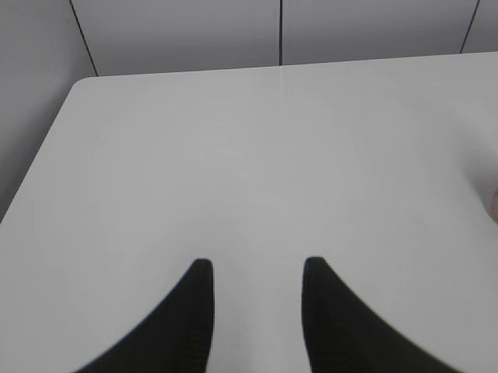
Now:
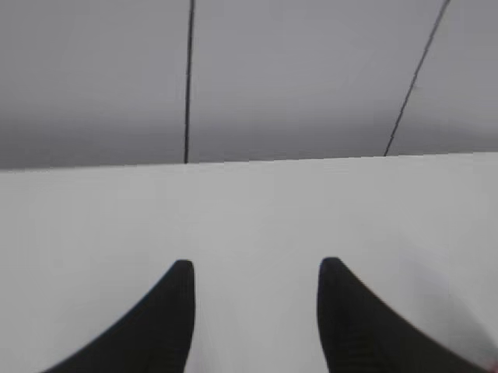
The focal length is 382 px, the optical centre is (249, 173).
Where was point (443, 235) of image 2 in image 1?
[476, 109]
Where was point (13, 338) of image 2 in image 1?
[184, 173]
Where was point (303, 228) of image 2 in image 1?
[360, 111]
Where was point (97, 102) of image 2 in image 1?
[198, 39]
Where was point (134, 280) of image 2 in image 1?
[245, 145]
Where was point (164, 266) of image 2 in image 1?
[263, 138]
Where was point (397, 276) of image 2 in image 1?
[432, 136]
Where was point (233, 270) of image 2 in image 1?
[309, 138]
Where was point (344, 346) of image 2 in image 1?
on the gripper
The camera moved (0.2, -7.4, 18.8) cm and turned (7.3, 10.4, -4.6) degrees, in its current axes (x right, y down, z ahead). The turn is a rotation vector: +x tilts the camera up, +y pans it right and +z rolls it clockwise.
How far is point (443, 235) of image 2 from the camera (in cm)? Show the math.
In image 1: (476, 109)
Lens distortion: small
With the camera's turn undone = (476, 109) rotated by (-7.3, -10.4, 4.6) degrees = (391, 176)
Shift in y = 176 - 235 = -59 px
Pixels from centre = 176 - 173 = 3 px
Depth = (focal length · move down - pixels from centre · move ahead) / shift = (382 · (-7.4) - 3 · 18.8) / (-59) = (-2826.8 - 56.4) / (-59) = -2883.2 / (-59) = 48.9 cm
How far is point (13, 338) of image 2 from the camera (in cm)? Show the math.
In image 1: (184, 173)
Lens distortion: small
With the camera's turn undone = (184, 173) rotated by (-7.3, -10.4, 4.6) degrees = (107, 215)
Shift in y = 215 - 338 = -123 px
Pixels from centre = 215 - 173 = 42 px
Depth = (focal length · move down - pixels from centre · move ahead) / shift = (382 · (-7.4) - 42 · 18.8) / (-123) = (-2826.8 - 789.6) / (-123) = -3616.4 / (-123) = 29.4 cm
